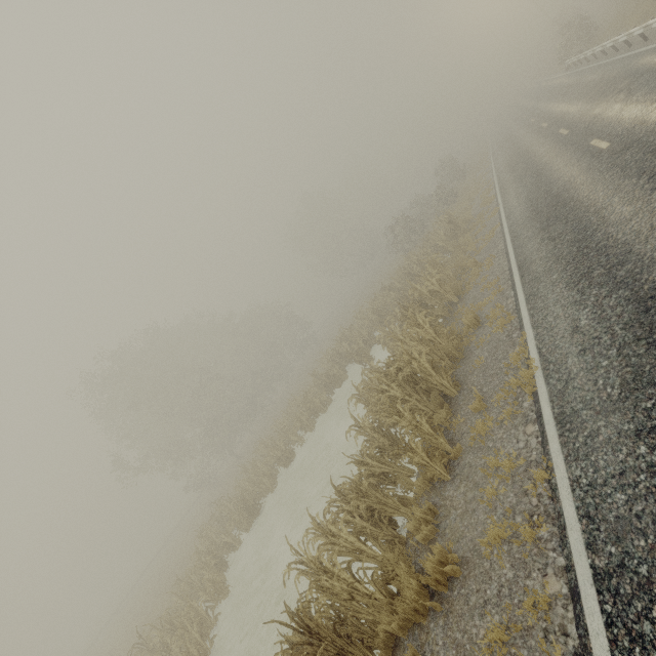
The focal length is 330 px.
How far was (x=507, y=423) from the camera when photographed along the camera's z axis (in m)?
6.17

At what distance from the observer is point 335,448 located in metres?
15.9

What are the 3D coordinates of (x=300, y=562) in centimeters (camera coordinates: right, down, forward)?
(-64, 552, 773)

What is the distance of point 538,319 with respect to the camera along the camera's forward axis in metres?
7.24

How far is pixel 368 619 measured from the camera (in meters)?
5.64

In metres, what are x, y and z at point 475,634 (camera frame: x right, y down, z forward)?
(1.87, 3.91, 4.18)

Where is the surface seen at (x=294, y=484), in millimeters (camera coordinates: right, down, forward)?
(-1765, 8280, 17375)

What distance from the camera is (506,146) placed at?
86.7ft

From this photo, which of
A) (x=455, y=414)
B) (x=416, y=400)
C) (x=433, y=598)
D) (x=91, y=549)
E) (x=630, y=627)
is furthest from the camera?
(x=91, y=549)

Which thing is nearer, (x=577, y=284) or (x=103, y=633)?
(x=577, y=284)

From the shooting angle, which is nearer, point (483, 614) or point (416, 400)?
point (483, 614)

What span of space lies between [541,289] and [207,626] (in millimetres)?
14969

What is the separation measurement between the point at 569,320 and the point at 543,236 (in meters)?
4.58

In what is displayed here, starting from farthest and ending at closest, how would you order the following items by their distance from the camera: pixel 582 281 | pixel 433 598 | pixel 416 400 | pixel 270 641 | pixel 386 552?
pixel 270 641, pixel 416 400, pixel 582 281, pixel 386 552, pixel 433 598

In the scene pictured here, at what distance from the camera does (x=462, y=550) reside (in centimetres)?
515

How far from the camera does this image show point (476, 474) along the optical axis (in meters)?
6.00

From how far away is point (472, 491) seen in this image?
5801 millimetres
